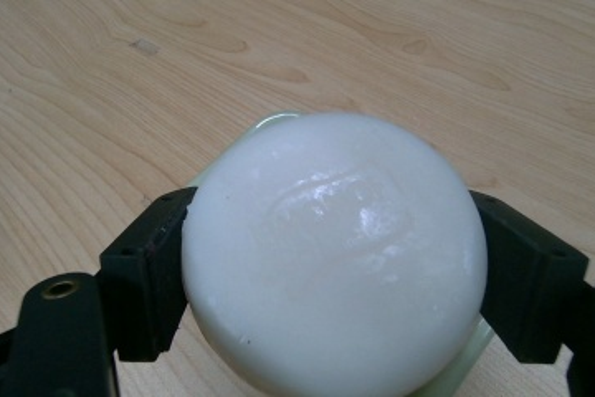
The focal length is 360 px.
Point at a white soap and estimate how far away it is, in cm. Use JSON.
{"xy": [334, 248], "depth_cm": 7.0}
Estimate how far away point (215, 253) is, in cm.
7.3
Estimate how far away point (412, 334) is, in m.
0.066
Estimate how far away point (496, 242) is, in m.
0.079
